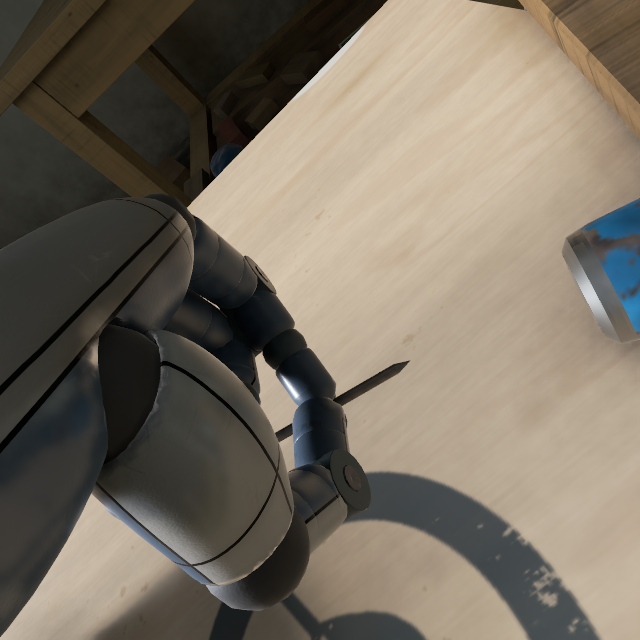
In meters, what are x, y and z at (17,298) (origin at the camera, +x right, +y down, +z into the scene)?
(-0.041, -0.003, 0.072)

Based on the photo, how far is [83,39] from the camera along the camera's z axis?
4.484 feet

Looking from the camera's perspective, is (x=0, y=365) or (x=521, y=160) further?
(x=521, y=160)

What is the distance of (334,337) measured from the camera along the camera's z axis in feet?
0.93

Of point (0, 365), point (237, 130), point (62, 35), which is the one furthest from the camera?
point (237, 130)

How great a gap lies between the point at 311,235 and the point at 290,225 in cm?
2.8

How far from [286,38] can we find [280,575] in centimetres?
259.9

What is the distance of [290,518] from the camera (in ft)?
0.33

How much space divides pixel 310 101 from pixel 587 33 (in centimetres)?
24.4

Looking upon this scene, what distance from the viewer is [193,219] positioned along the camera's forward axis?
13.4cm

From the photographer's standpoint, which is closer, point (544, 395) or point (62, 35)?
point (544, 395)

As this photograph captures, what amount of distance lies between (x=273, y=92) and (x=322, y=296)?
2104 millimetres

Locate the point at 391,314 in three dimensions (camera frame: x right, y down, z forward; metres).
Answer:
(0.036, -0.003, 0.265)

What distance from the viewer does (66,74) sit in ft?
4.65

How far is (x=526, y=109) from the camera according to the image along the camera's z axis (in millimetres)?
281

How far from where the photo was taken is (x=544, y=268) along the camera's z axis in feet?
0.74

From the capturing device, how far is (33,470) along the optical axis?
0.06m

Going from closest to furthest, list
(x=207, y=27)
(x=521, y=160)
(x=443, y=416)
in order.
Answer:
1. (x=443, y=416)
2. (x=521, y=160)
3. (x=207, y=27)

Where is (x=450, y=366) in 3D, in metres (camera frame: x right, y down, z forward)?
(0.056, 0.020, 0.229)

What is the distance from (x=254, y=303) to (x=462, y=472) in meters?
0.10

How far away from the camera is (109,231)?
9.7 centimetres

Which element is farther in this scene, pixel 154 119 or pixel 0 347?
pixel 154 119

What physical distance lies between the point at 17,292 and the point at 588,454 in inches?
6.92
